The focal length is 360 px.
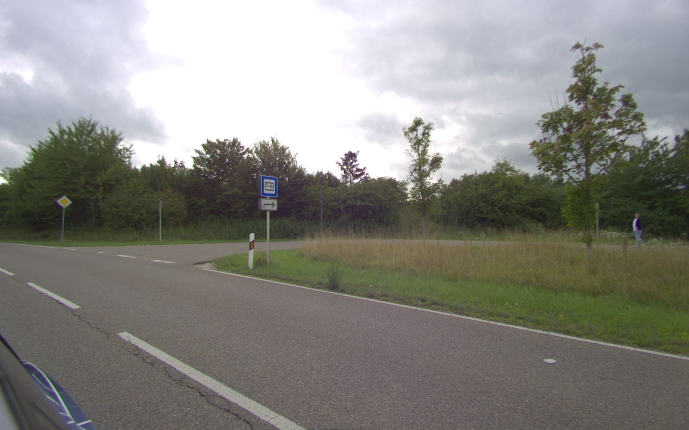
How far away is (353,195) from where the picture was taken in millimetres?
29053

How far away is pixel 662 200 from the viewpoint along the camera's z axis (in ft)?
86.4

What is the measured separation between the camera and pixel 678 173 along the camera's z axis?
25.9m

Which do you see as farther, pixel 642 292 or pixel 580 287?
pixel 580 287

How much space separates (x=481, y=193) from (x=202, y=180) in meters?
22.1

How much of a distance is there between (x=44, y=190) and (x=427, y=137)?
1082 inches

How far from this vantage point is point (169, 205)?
26914 mm

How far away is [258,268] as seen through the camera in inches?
397

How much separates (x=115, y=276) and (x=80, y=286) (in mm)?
1528

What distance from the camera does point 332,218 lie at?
29371 millimetres

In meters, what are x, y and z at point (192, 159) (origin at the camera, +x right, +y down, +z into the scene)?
(-12.23, -4.38, 29.97)

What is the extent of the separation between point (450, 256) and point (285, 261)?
17.7 feet

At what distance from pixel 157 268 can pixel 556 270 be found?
10.8m

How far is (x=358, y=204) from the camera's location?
2752cm

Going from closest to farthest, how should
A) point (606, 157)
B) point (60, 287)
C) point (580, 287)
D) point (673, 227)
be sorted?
point (580, 287), point (60, 287), point (606, 157), point (673, 227)

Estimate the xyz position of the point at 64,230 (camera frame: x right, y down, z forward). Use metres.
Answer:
(-23.24, 1.37, 30.26)

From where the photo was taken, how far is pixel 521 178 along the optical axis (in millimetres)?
29644

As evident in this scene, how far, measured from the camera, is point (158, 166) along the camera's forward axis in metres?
30.9

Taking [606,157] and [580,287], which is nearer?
[580,287]

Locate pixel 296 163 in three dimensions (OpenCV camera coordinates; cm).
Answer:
(-356, -404, 2960)

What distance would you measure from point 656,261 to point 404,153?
935 centimetres

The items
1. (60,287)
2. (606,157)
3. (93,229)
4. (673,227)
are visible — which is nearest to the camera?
(60,287)

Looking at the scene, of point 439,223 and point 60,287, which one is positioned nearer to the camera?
point 60,287
